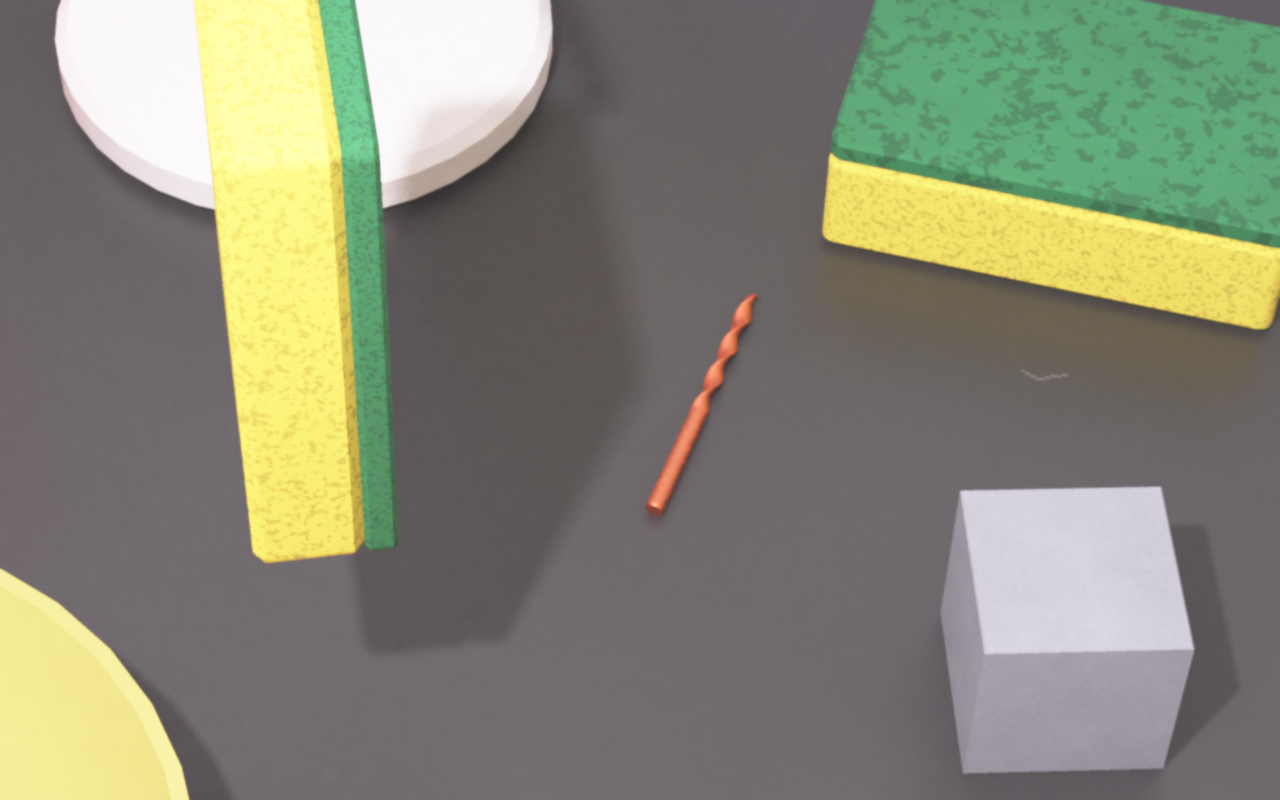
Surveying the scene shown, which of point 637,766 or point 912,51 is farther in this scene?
point 912,51

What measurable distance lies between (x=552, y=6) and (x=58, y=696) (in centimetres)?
25.9

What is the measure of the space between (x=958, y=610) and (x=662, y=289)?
123 mm

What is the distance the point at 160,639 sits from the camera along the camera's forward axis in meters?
0.65

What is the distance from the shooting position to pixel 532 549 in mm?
670

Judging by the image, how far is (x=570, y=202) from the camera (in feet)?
2.42

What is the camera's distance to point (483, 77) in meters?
0.75

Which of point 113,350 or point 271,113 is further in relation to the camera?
point 113,350

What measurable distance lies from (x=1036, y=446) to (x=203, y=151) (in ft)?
0.66

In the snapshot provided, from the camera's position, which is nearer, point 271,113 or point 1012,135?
point 271,113

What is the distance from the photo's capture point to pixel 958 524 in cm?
63.5

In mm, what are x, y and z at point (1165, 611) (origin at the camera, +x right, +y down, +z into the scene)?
(102, 41, 612)

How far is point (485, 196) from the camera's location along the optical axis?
74.0 centimetres

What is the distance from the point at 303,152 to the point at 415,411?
0.704ft

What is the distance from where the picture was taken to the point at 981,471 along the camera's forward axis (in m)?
0.69

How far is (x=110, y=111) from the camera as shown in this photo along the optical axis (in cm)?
73.5

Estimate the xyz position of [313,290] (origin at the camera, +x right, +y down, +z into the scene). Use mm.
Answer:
(-52, -18, 505)
